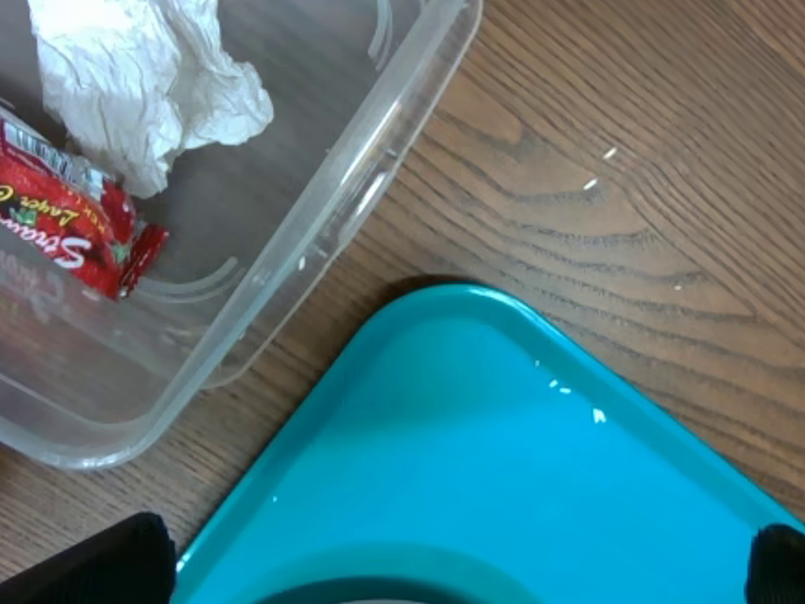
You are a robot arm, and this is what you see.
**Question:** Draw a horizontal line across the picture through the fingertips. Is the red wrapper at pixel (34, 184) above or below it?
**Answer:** above

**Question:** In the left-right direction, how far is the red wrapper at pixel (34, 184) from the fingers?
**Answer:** 13.6 cm to the left

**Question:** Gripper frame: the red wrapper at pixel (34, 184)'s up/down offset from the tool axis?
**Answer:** 3.1 cm up

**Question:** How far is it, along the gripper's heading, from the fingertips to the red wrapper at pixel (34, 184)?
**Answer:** 12.1 cm

